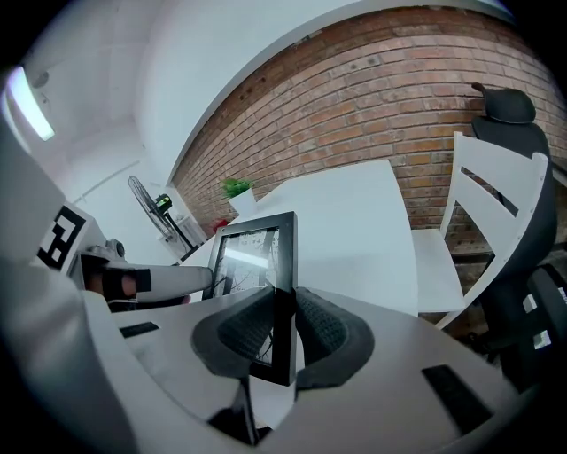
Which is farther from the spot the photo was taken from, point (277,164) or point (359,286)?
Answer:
point (277,164)
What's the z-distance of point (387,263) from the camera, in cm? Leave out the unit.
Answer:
15
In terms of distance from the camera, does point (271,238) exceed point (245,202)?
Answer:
No.
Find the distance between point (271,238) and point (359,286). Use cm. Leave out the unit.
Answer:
12
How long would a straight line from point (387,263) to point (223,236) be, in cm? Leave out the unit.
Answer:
21
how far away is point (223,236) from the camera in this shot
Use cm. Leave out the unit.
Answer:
15
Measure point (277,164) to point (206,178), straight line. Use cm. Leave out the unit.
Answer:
99
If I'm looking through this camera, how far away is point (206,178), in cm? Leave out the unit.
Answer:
136
